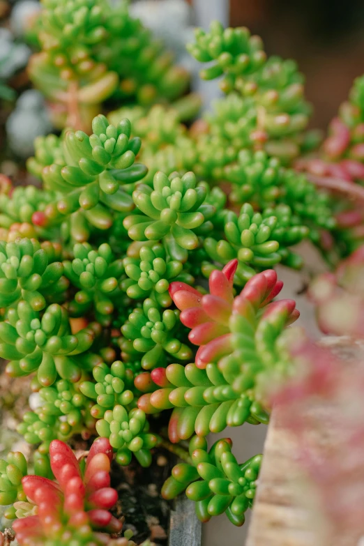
The breadth of the reddish stem at (74, 109) is about 0.2in.
The reddish stem at (74, 109) is at a depth of 12.1in.
